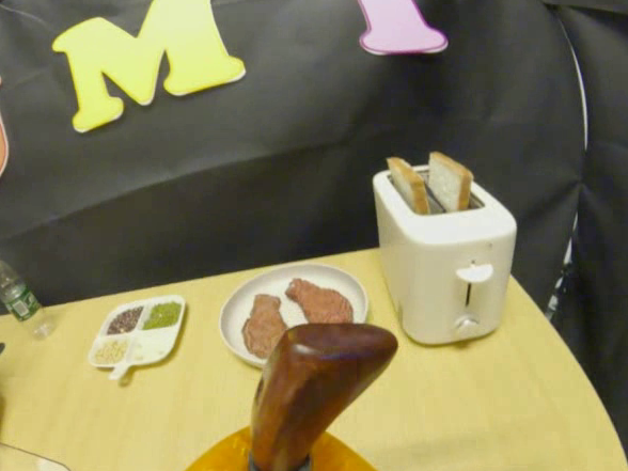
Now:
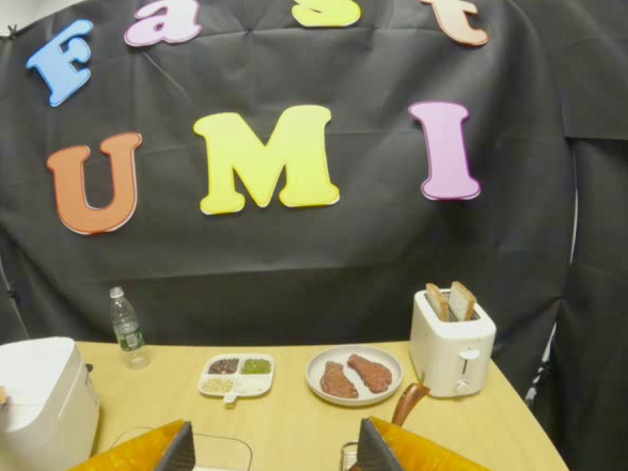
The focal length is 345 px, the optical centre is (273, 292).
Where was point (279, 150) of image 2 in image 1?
[155, 37]
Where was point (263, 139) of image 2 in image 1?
[133, 31]
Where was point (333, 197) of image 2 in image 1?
[237, 71]
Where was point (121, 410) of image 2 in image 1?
[17, 400]
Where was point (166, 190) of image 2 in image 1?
[35, 121]
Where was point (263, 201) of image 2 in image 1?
[145, 97]
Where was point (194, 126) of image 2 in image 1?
[53, 45]
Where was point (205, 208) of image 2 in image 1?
[79, 126]
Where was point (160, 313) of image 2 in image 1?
[66, 262]
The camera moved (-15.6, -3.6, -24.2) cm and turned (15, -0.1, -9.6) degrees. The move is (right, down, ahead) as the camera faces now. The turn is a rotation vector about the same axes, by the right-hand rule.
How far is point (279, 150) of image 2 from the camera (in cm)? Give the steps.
Same point in image 1: (155, 37)
Lens distortion: too large to triangulate
Depth ≈ 82.6 cm
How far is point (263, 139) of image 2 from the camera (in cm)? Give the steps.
Same point in image 1: (133, 31)
Lens distortion: too large to triangulate
Depth ≈ 81.8 cm
